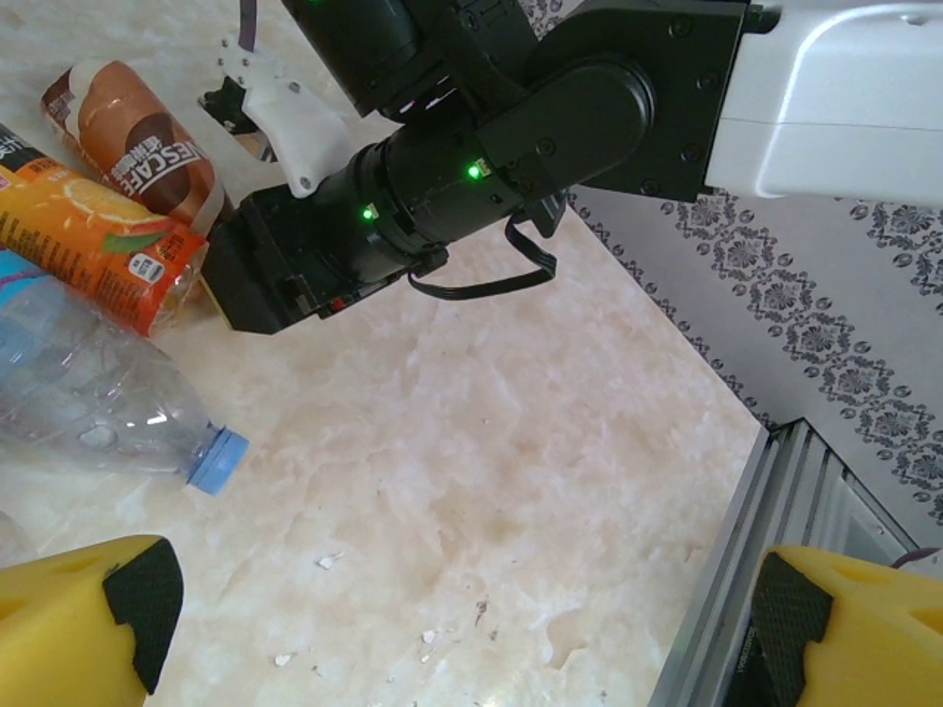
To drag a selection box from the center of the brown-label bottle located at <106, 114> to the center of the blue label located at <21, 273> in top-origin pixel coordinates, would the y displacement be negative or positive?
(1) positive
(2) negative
1
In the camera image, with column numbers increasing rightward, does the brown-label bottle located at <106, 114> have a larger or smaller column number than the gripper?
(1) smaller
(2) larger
1
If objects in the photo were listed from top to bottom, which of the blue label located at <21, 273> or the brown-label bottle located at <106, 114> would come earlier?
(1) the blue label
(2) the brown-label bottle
2
